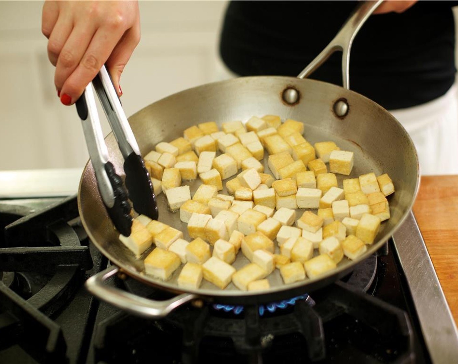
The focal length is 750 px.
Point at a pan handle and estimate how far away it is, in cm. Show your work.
Position in the image: (131, 298)
Endpoints: (86, 284), (196, 297)
Span in pixels = √((196 − 86)² + (297 − 284)²) = 111 px
True span ≈ 8.2 cm
Distance = focal length × true span / span in pixels = 750 × 8.2 / 111 = 55.4 cm
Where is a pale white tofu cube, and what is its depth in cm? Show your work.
Position in the image: (218, 272)
Endpoints: (204, 263), (230, 281)
Span in pixels = √((230 − 204)² + (281 − 263)²) = 32 px
True span ≈ 2.7 cm
Distance = focal length × true span / span in pixels = 750 × 2.7 / 32 = 63.3 cm
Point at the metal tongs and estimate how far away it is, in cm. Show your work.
Position in the image: (128, 153)
Endpoints: (94, 79), (129, 234)
Span in pixels = √((129 − 94)² + (234 − 79)²) = 159 px
True span ≈ 13.9 cm
Distance = focal length × true span / span in pixels = 750 × 13.9 / 159 = 65.6 cm
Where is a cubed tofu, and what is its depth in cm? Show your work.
Position in the image: (161, 263)
Endpoints: (144, 265), (181, 261)
Span in pixels = √((181 − 144)² + (265 − 261)²) = 37 px
True span ≈ 3.2 cm
Distance = focal length × true span / span in pixels = 750 × 3.2 / 37 = 64.9 cm
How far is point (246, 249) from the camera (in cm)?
66.1
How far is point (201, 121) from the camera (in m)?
0.84
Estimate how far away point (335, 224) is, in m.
0.67
